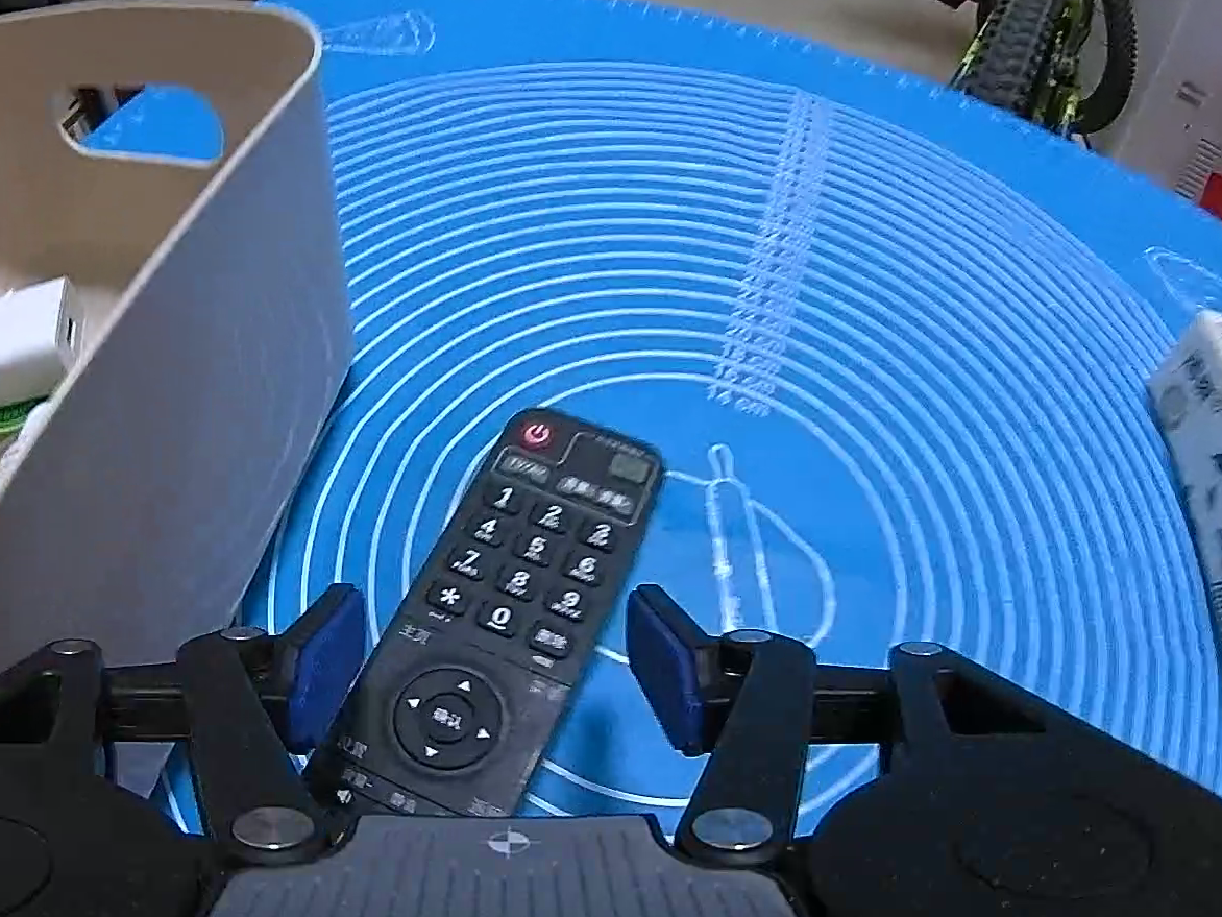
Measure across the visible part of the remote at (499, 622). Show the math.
Physical size ≈ 5.0 cm
Opposite edges: (415, 579), (588, 668)
Apparent size = √((588 − 415)² + (668 − 579)²) = 195 px
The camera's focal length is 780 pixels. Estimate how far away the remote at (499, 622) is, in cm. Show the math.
Distance from the camera = focal length × physical size ÷ apparent size = 780 × 5.0 ÷ 195 = 20.0 cm
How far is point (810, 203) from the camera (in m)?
0.311
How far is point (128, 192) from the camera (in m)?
0.252
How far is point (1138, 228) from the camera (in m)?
0.312
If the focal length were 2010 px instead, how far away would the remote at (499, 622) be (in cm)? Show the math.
Distance from the camera = focal length × physical size ÷ apparent size = 2010 × 5.0 ÷ 195 = 51.5 cm
